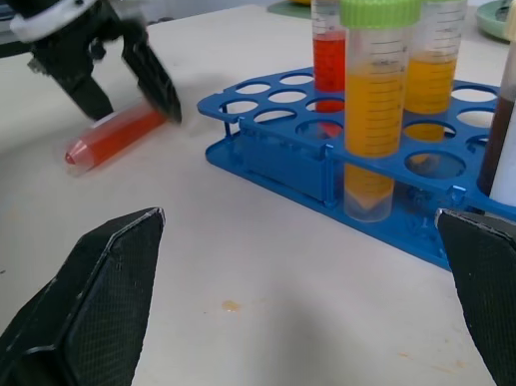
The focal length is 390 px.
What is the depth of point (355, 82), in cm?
18.2
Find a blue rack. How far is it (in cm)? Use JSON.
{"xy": [285, 153], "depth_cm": 23.4}
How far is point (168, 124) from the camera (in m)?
0.36
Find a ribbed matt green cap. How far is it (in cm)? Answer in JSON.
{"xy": [376, 6], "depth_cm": 15.7}
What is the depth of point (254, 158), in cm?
25.8
